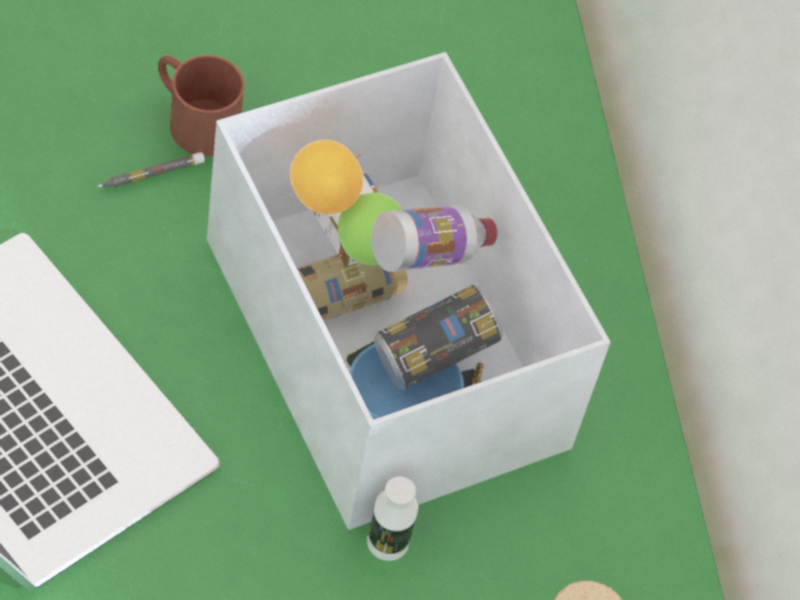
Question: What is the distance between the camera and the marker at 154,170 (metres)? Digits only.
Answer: 2.68

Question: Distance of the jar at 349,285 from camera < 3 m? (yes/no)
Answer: yes

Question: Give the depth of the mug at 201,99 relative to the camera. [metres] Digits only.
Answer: 2.74

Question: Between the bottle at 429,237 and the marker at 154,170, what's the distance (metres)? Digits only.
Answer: 0.39

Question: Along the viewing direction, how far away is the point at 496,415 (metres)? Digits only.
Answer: 2.40

